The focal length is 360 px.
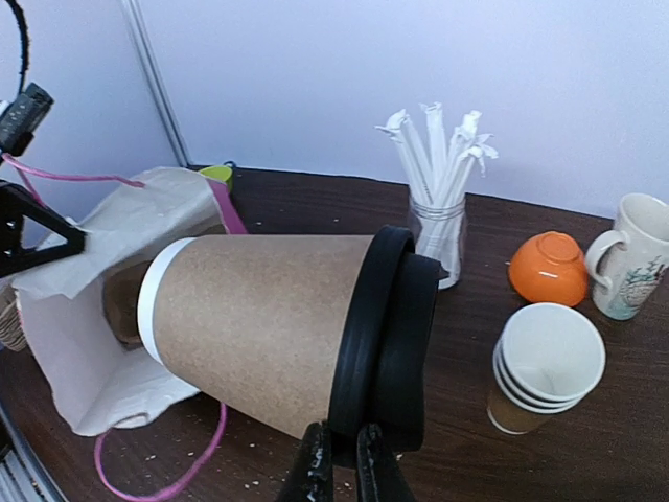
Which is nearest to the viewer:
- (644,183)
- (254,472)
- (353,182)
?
(254,472)

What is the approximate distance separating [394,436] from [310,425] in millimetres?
23

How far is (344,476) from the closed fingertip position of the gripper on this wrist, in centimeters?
25.2

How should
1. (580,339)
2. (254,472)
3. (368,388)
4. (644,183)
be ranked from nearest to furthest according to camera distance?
1. (368,388)
2. (580,339)
3. (254,472)
4. (644,183)

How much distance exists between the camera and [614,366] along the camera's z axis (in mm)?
308

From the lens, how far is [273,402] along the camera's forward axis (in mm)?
98

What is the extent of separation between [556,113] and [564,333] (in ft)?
1.248

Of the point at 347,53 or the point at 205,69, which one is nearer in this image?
the point at 347,53

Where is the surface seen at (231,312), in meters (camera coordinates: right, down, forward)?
(-0.033, 0.020, 0.106)

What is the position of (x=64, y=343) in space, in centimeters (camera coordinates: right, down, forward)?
(-22.7, 7.9, 22.5)

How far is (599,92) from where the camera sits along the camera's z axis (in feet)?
1.289

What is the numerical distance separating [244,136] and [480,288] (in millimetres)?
601

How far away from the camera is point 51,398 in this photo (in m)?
0.373

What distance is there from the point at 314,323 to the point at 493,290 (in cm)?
39.4

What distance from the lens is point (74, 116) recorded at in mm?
593

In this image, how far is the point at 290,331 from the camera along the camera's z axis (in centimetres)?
9.6

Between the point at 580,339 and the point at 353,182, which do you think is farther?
the point at 353,182

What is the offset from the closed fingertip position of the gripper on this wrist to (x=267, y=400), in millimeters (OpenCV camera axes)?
(-23, -9, 7)

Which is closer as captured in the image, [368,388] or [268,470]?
[368,388]

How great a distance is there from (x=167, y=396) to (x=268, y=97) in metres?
0.602

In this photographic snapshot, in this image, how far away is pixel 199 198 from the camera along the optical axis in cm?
23.8

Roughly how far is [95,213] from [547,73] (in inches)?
22.89

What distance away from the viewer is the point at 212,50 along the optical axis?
25.28 inches

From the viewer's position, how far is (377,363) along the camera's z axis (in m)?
0.087

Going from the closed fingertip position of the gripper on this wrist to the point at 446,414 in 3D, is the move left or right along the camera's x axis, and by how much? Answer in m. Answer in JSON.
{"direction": "right", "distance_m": 0.106}

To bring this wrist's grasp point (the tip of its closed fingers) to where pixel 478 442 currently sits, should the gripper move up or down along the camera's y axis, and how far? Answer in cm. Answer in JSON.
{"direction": "down", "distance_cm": 13.3}

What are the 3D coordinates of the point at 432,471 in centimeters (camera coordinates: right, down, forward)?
(8.6, 20.7, 27.8)
